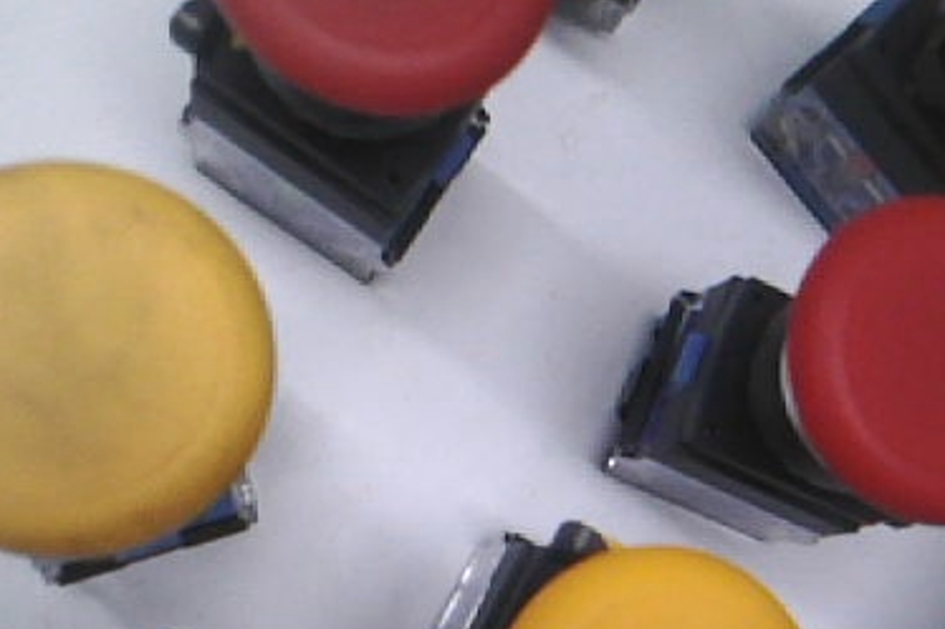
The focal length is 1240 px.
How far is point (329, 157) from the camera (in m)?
0.165
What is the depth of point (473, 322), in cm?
20.6
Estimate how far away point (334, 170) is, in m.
0.166
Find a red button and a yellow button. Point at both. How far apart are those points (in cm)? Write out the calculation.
Red button: pixel (392, 3), depth: about 13.0 cm
Yellow button: pixel (61, 332), depth: about 11.8 cm
Offset across the image: about 4.6 cm
Depth offset = 13.0 - 11.8 = 1.2 cm
Total distance = sqrt(offset across the image^2 + depth offset^2) = sqrt(4.6^2 + 1.2^2) = 4.8 cm
